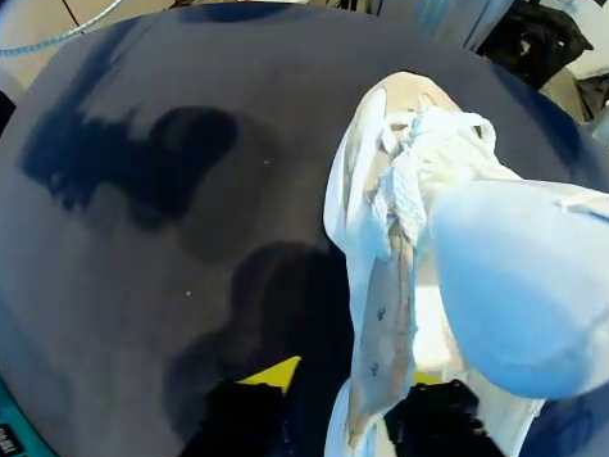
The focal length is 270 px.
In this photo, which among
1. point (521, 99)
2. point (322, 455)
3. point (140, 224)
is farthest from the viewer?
point (521, 99)

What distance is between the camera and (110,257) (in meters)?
0.18

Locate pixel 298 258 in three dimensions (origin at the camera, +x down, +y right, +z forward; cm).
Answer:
(2.0, -0.4, 17.7)

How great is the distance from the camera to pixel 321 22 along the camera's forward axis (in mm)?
252

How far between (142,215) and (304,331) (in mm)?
156

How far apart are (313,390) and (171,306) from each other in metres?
0.11

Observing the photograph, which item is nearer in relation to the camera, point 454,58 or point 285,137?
point 285,137

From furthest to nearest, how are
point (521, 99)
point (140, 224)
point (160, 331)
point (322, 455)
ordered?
point (521, 99) > point (140, 224) > point (160, 331) > point (322, 455)

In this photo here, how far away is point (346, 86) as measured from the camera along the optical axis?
218 mm

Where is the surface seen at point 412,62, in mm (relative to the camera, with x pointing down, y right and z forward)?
(-177, 104, 229)

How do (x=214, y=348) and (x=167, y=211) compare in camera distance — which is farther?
(x=167, y=211)

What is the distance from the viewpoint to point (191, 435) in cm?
14.4

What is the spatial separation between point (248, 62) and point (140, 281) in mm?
221

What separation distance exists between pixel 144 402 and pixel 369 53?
0.37 metres

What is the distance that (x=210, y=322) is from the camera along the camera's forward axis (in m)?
0.17

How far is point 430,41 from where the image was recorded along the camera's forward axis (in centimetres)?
24.2

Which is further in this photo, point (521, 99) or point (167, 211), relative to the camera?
point (521, 99)

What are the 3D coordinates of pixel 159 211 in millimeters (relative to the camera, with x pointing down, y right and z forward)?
(-16, -115, 193)

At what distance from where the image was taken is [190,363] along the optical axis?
0.526 feet

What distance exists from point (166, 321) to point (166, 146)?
143mm

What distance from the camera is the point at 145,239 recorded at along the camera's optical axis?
7.37 inches

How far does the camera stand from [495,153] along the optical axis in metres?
0.20

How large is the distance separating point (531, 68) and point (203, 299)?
78.26 inches
